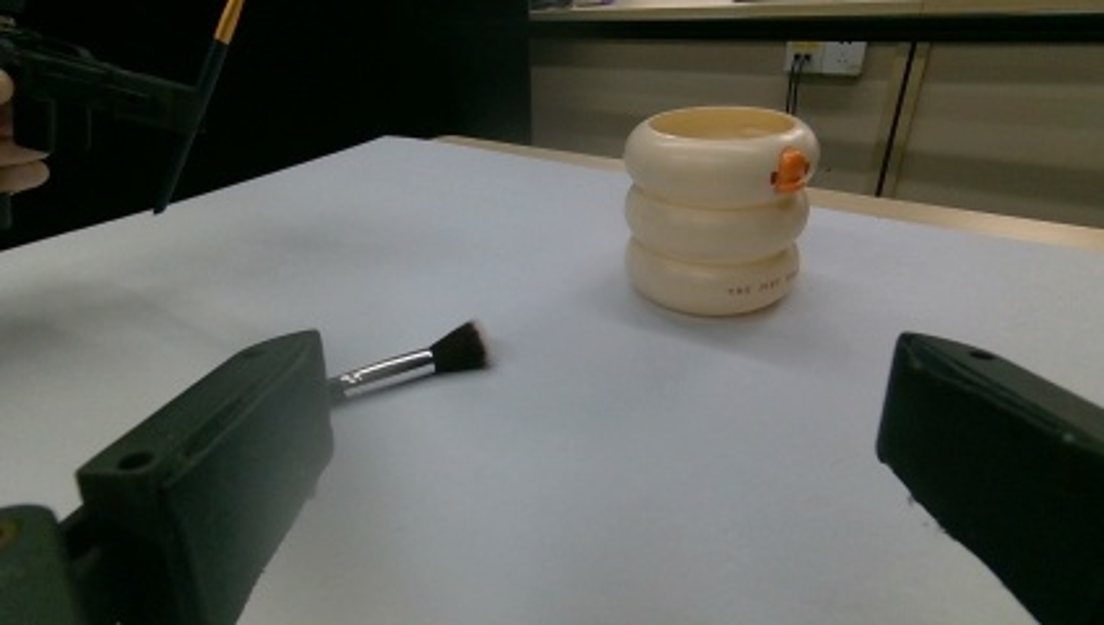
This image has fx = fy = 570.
(1) If a flashlight at the cream ringed holder cup located at x=722, y=162 were aimed straight at the thin brush located at x=454, y=355, which way across the photo would its beam point, left or right?
Solution: left
(2) Suppose the thin brush located at x=454, y=355 got nudged directly toward the cream ringed holder cup located at x=722, y=162. Would it move to the left or right in the image?
Solution: right
